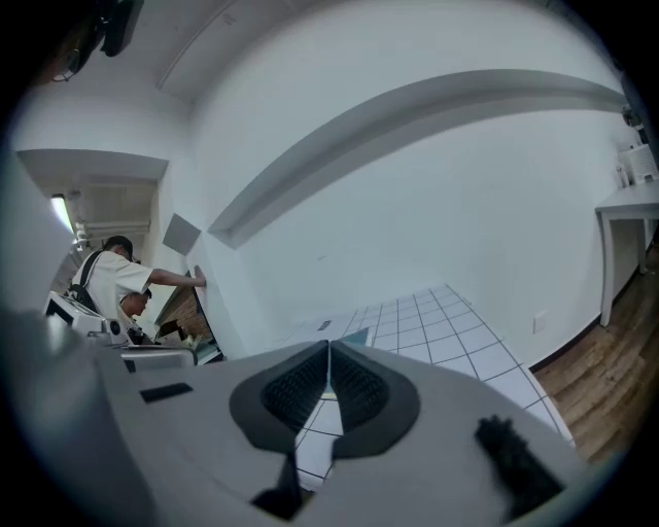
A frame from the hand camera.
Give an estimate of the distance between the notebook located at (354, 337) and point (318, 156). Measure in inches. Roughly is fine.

29in.

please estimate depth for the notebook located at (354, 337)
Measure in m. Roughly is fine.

0.41m.

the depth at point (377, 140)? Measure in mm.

526mm.

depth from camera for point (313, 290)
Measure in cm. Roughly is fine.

75cm.

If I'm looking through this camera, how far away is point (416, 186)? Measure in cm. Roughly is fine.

51cm.

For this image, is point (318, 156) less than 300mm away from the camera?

No.

